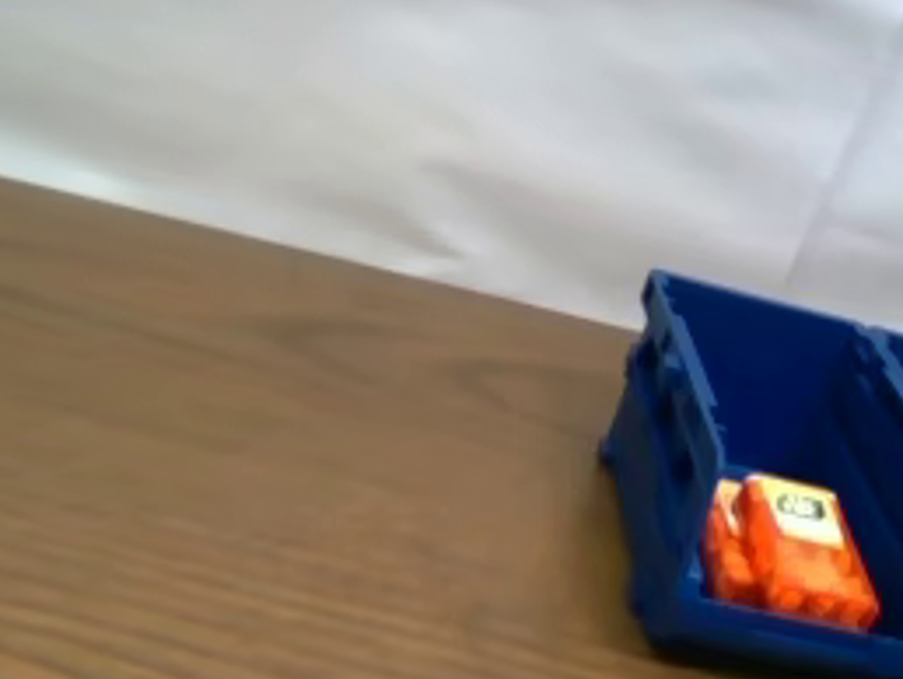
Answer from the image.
[INFO] depth reading for the orange pack at (810, 572) (cm): 38.0
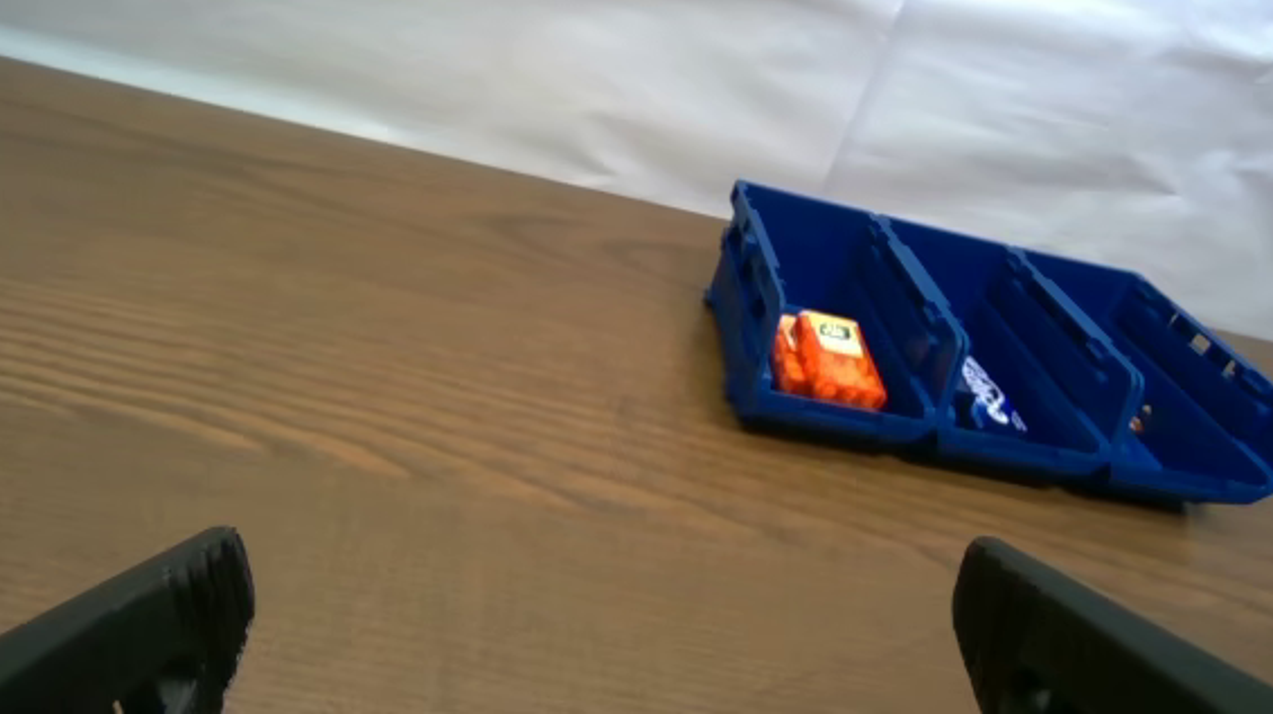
[INFO] depth reading for the orange box at (791, 384) (cm): 38.2
